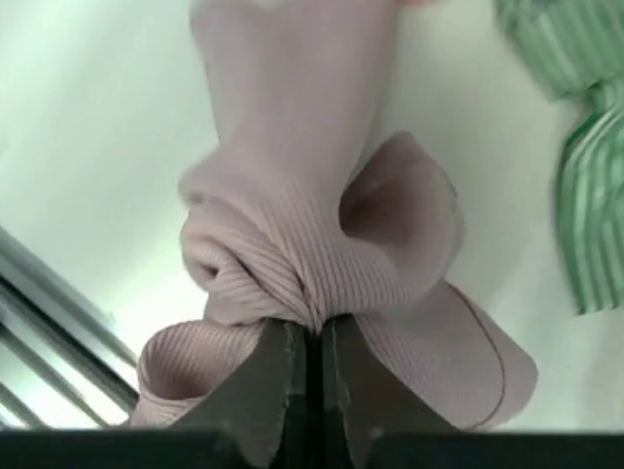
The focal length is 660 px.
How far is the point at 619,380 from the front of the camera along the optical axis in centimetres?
37.2

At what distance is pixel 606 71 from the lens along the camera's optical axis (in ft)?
1.217

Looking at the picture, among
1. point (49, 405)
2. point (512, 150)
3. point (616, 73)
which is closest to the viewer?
point (616, 73)

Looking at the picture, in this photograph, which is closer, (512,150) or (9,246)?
(512,150)

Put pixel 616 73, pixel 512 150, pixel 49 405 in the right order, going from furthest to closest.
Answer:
1. pixel 49 405
2. pixel 512 150
3. pixel 616 73

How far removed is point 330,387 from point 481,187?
322 mm

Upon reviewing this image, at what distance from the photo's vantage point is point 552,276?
1.261 feet

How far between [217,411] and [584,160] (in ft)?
1.117

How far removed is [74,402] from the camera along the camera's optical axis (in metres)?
0.424

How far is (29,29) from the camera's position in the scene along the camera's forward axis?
1.512 ft

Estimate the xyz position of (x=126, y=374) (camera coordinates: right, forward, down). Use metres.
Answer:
(-0.118, 0.422, 0.089)

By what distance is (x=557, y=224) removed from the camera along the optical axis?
38.4 centimetres

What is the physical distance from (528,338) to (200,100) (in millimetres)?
254

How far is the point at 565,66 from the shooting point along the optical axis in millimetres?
382

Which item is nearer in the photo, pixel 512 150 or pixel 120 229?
pixel 512 150

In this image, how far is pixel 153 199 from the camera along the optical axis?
43.1 centimetres

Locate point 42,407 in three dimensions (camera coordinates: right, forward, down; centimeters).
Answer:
(-17.4, 42.7, 11.2)

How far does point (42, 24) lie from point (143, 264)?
0.187 m

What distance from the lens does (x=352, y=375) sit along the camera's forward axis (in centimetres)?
9.8

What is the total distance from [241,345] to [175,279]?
294 mm

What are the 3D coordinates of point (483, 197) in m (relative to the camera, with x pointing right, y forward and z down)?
(0.104, 0.396, -0.022)

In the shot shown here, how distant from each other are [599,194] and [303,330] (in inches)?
11.89
